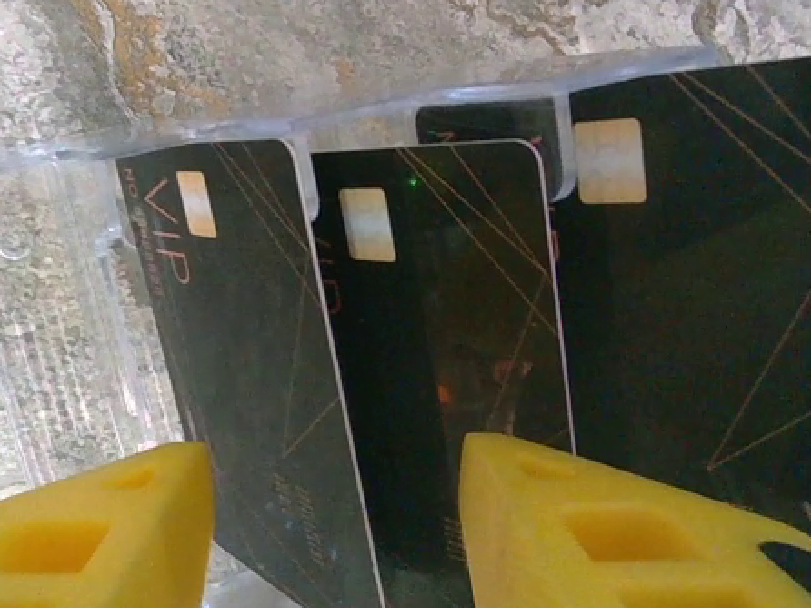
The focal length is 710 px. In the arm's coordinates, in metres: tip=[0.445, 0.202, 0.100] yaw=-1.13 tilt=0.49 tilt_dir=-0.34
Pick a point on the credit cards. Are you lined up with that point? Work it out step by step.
Credit cards: at (446, 348)
Where the gripper would land: (305, 433)
Gap right in the image ≈ 0.018 m
Gap up in the image ≈ 0.014 m
Image right, in the arm's axes = (cos(yaw), sin(yaw)) = (cos(-1.13), sin(-1.13)) = (0.427, -0.904)
Image up, in the arm's axes = (-sin(yaw), cos(yaw)) = (0.904, 0.427)
Move = gap right × image right + gap up × image up = 0.018 × (0.427, -0.904) + 0.014 × (0.904, 0.427) = (0.020, -0.010) m
New position = tip + move = (0.445, 0.202) + (0.020, -0.010) = (0.465, 0.192) m
Distance to move = √(0.020² + (-0.010)²) = 0.022 m
Lined up (within 0.02 m)? 0.022 ≥ 0.02, so no
